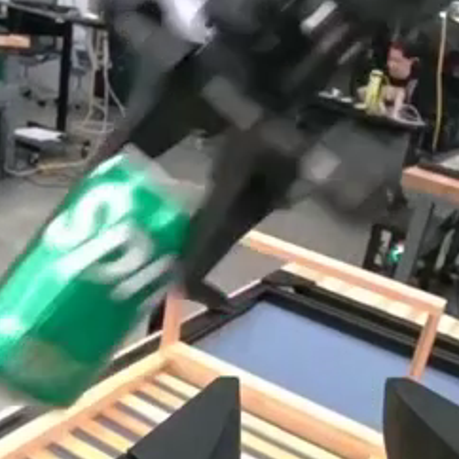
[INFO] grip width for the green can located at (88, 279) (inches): 2
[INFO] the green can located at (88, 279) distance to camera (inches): 10
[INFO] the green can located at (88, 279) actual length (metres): 0.11
